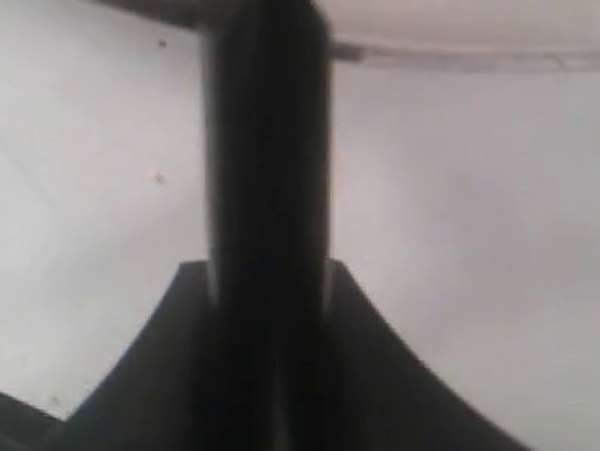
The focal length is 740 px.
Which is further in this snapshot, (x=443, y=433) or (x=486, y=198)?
(x=486, y=198)

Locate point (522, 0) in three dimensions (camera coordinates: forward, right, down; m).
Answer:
(0.118, 0.035, -0.035)

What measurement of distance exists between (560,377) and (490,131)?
9.0 cm

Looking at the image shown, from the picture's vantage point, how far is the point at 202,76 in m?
0.12

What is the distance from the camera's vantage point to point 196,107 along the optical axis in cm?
12.7

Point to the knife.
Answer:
(269, 139)

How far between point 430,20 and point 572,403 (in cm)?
13.3

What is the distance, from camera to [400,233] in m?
0.16

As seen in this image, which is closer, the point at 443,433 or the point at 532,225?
the point at 443,433

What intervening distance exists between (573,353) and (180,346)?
12.9 centimetres

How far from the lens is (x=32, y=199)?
0.14 metres

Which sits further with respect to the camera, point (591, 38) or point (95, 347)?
point (95, 347)

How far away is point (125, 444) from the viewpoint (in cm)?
7.4

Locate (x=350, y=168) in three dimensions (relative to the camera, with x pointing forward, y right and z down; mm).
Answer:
(141, 10, -11)

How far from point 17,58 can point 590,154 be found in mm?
104

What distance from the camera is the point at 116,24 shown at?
0.11 metres

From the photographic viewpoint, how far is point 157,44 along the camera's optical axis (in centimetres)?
11.6

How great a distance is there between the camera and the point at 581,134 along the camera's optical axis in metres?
0.14
